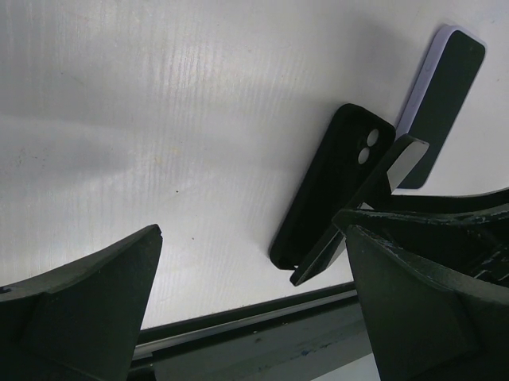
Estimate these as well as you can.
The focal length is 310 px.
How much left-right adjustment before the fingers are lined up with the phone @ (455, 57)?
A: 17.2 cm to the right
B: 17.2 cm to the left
A
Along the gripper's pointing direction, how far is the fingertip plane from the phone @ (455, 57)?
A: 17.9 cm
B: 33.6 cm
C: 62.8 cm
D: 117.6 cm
A
